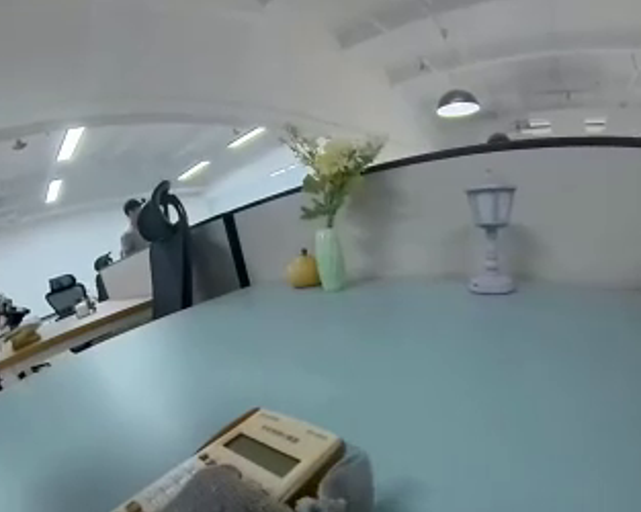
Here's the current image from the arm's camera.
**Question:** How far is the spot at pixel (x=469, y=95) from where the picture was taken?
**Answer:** about 138.5 inches

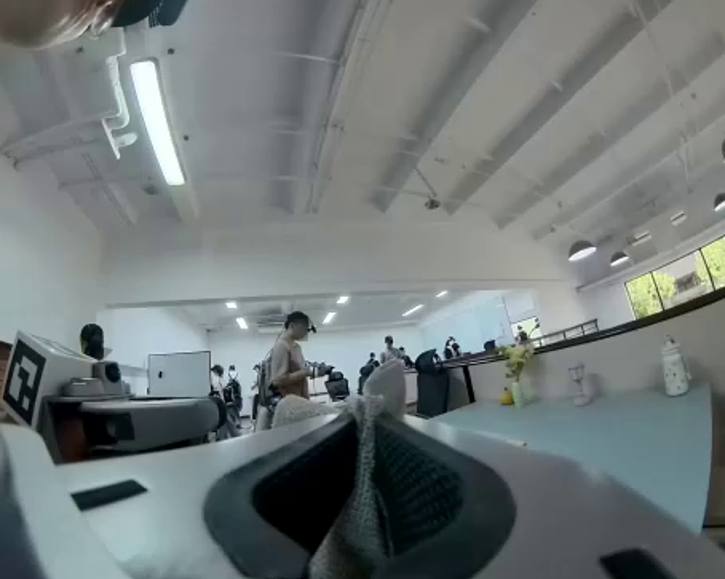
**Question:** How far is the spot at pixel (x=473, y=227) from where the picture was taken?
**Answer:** about 177.5 inches

